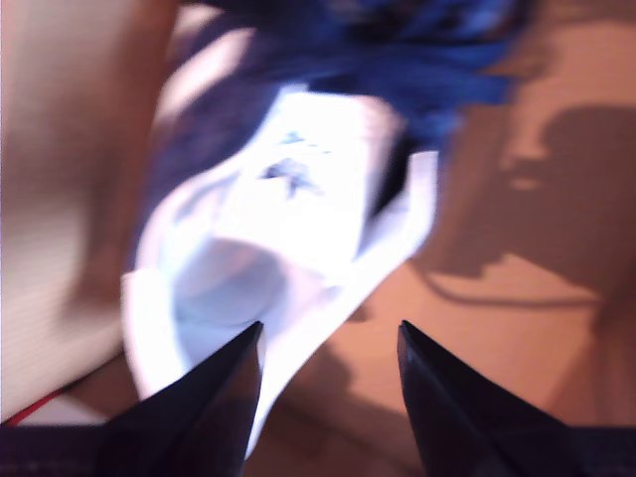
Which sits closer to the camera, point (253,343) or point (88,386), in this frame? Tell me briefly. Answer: In the comparison between point (253,343) and point (88,386), the closer to the camera is point (253,343).
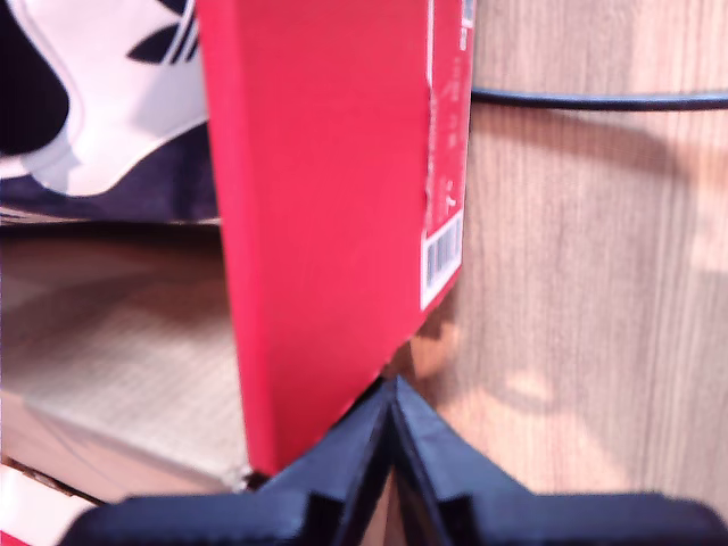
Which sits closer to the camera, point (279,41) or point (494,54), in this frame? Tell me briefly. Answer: In the comparison between point (279,41) and point (494,54), the closer to the camera is point (279,41).
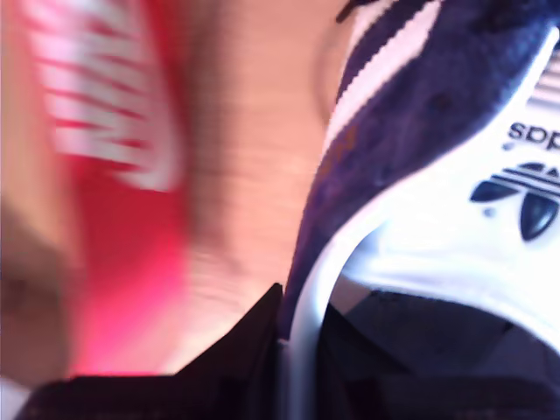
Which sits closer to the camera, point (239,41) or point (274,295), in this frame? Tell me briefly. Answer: In the comparison between point (239,41) and point (274,295), the closer to the camera is point (274,295).
